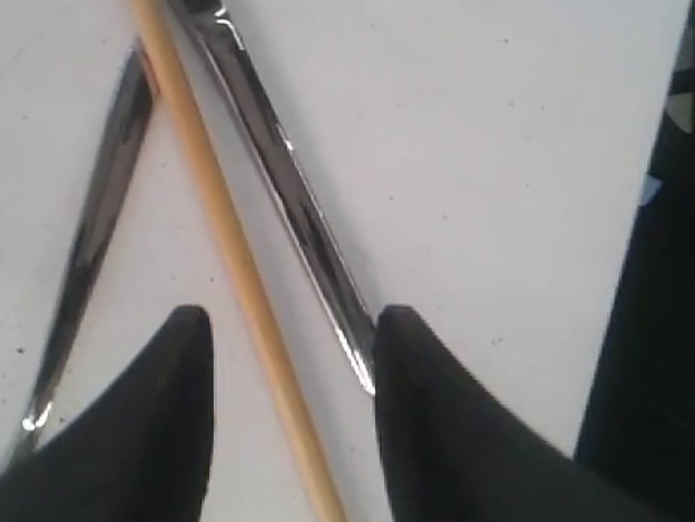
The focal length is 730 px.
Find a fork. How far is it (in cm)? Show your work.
Position in the image: (100, 211)
Endpoints: (33, 446), (146, 56)
Span in the image = √((146 − 33)² + (446 − 56)²) = 406 px
True span ≈ 9.3 cm
Depth = focal length × true span / span in the image = 730 × 9.3 / 406 = 16.7 cm
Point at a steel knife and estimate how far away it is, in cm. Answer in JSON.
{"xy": [256, 121], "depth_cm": 19.0}
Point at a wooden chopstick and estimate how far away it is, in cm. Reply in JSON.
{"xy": [201, 159], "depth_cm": 18.3}
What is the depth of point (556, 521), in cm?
6.4
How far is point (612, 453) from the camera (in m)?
0.24
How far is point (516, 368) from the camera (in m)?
0.22
